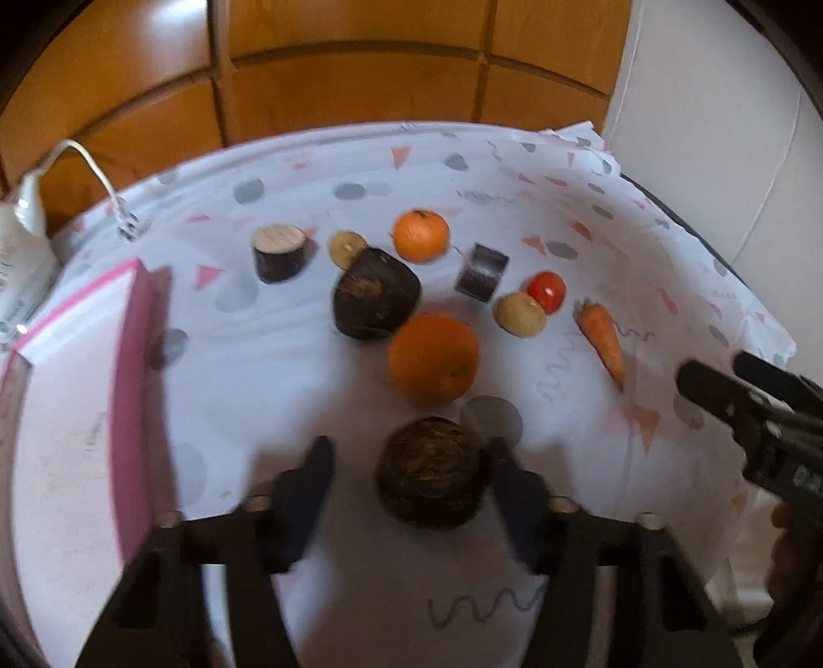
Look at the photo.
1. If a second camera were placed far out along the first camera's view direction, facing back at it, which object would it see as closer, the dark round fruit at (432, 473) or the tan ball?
the tan ball
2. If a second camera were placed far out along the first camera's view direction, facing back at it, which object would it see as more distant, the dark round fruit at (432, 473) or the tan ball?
the dark round fruit
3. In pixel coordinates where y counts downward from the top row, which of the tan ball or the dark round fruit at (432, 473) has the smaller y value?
the tan ball
